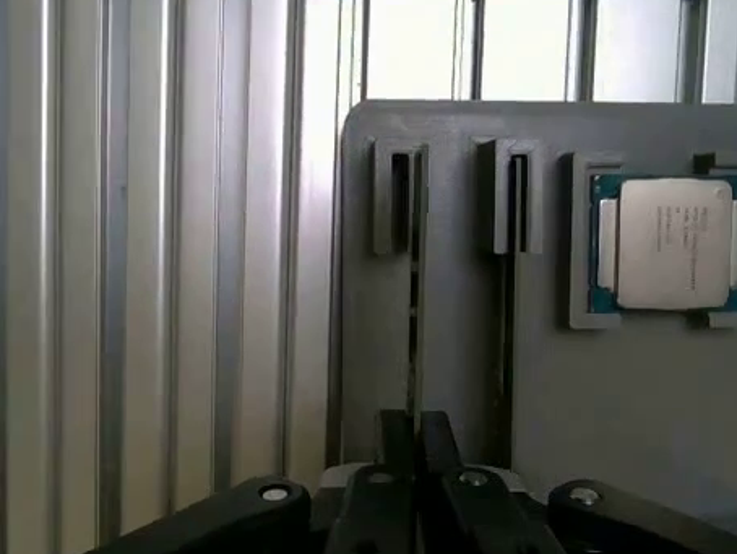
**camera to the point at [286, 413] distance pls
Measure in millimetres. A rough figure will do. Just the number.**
225

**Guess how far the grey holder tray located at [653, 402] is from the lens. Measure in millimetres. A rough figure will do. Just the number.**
224

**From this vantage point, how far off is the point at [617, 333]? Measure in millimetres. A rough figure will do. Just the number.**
220

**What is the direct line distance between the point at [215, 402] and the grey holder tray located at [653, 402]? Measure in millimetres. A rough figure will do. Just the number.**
152

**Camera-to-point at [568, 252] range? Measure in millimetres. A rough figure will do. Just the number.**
209

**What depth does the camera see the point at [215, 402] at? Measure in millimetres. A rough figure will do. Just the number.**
223

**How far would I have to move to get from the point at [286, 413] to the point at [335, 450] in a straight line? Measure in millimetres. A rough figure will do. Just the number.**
21

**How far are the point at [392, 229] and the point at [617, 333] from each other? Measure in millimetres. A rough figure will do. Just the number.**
87

